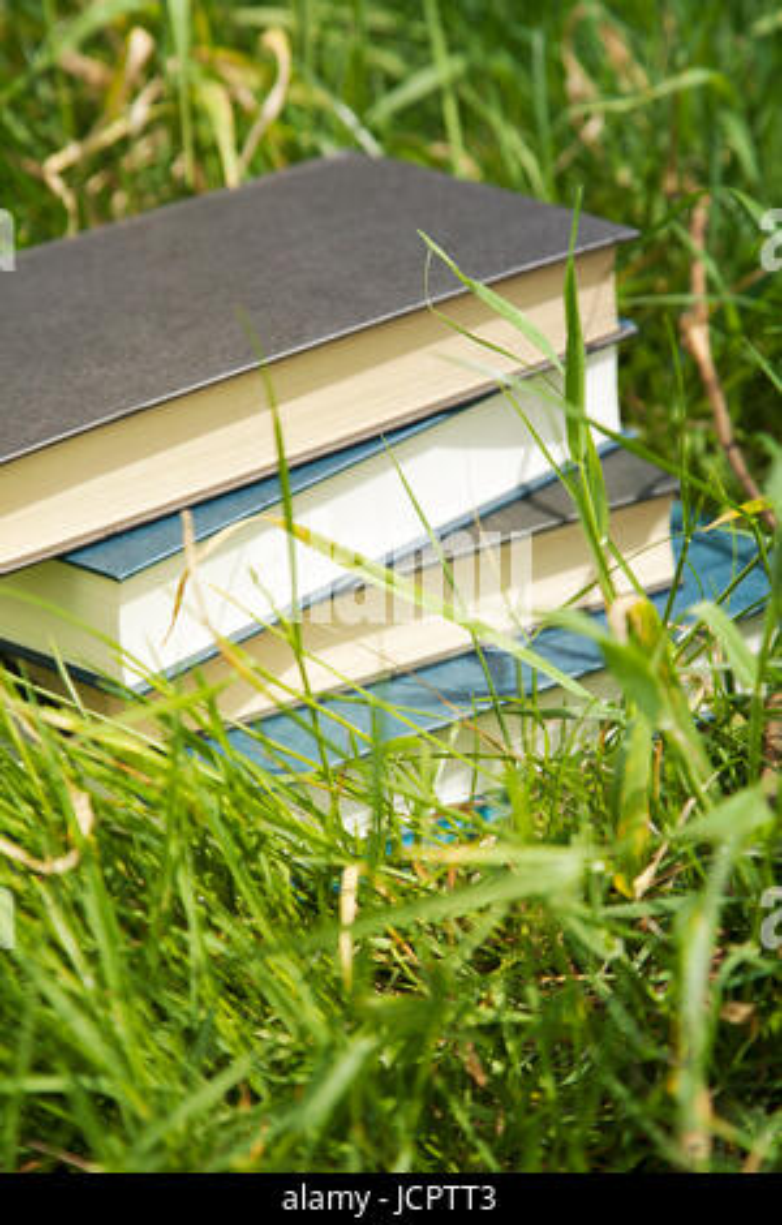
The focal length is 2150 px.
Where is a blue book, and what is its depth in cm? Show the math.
Position in the image: (491, 668)
Endpoints: (256, 762), (762, 569)
Size in the image = √((762 − 256)² + (762 − 569)²) = 542 px
Real size ≈ 16.8 cm
Depth = focal length × real size ÷ size in the image = 2150 × 16.8 ÷ 542 = 66.6 cm
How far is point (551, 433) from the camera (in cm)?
71.8
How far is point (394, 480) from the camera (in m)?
0.681
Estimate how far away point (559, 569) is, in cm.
70.0
